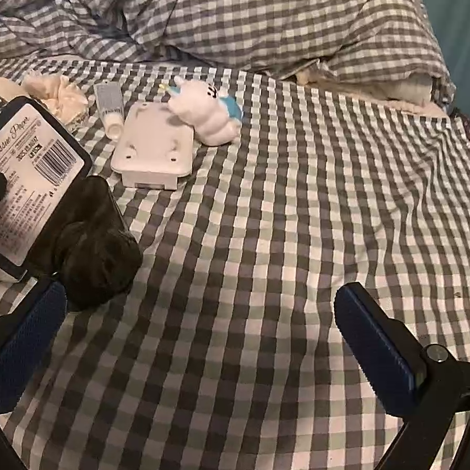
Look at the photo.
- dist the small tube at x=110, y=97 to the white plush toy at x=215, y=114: 137 millimeters
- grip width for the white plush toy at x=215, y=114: 40 millimeters
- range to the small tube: 339 millimeters
